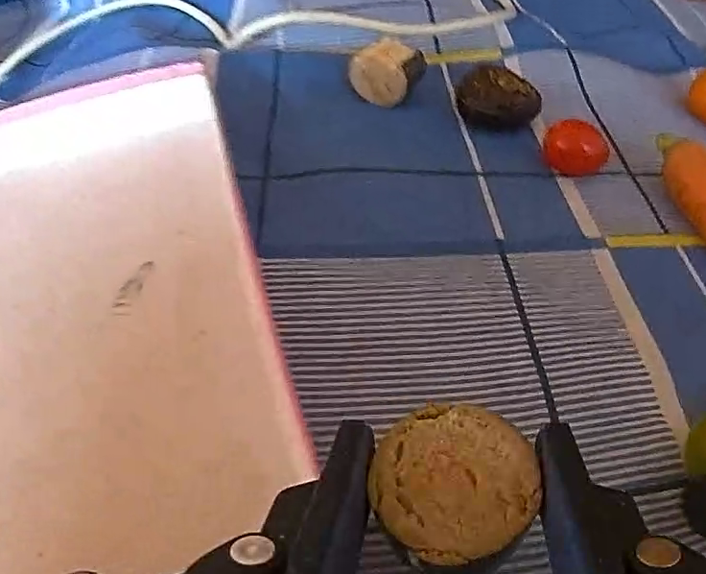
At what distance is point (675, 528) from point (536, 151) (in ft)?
0.615

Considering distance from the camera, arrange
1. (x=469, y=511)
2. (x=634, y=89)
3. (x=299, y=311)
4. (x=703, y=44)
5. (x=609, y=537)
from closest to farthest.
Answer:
1. (x=609, y=537)
2. (x=469, y=511)
3. (x=299, y=311)
4. (x=634, y=89)
5. (x=703, y=44)

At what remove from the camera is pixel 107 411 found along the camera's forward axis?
174 mm

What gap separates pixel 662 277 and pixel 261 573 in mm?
198

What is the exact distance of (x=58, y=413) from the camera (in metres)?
0.173

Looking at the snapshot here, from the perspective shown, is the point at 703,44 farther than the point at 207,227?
Yes

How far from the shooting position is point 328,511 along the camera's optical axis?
90mm

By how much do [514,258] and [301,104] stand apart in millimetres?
140

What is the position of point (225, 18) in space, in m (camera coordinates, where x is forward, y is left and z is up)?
(0.368, 0.092, 0.180)

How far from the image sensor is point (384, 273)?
0.216 metres

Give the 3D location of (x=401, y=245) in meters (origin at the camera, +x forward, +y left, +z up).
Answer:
(0.226, -0.019, 0.016)

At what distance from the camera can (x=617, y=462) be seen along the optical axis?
0.158 meters

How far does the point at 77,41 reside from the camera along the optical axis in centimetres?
35.8

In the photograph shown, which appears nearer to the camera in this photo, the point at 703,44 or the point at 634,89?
the point at 634,89

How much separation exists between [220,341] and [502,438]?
0.110 metres

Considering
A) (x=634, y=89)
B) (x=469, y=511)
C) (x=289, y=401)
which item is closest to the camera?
(x=469, y=511)

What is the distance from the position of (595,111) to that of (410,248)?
0.151m

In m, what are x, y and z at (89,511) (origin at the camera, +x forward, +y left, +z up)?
(0.151, 0.079, -0.064)

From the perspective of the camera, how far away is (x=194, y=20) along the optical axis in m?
0.372

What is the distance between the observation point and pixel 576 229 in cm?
23.2

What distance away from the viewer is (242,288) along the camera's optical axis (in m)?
0.205

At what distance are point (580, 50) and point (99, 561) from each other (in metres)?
0.356
